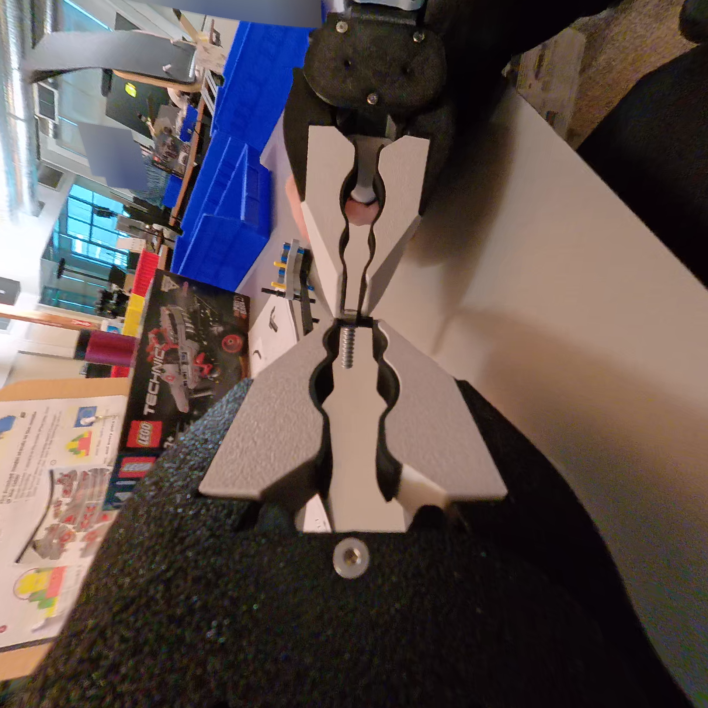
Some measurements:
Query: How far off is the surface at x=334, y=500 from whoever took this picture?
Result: 24.5 cm
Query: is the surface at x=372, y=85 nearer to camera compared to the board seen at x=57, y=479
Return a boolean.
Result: true
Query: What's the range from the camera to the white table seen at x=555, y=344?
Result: 14.4 cm
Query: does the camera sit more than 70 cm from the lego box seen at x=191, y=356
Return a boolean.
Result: false
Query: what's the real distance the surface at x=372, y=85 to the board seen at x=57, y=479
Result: 54.7 cm
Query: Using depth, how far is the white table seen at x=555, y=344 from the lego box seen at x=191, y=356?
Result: 42.1 cm
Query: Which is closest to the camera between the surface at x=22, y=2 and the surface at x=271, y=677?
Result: the surface at x=271, y=677
